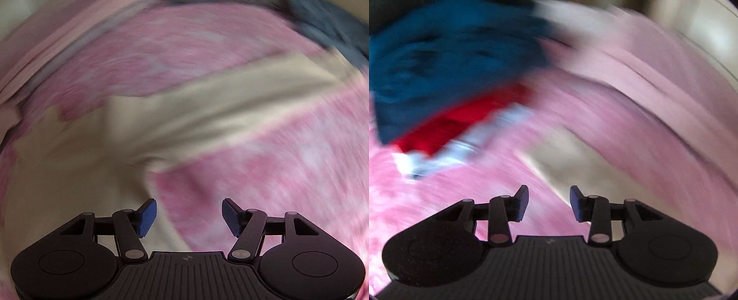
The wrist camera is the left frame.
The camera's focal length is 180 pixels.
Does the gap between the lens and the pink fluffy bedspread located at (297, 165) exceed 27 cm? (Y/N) N
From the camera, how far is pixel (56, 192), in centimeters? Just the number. 24.9
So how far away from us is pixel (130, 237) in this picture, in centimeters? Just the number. 6.7
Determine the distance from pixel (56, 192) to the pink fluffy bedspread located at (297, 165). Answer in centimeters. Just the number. 37.3
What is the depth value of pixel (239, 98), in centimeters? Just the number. 26.0
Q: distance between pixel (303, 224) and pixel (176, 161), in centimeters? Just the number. 17.5
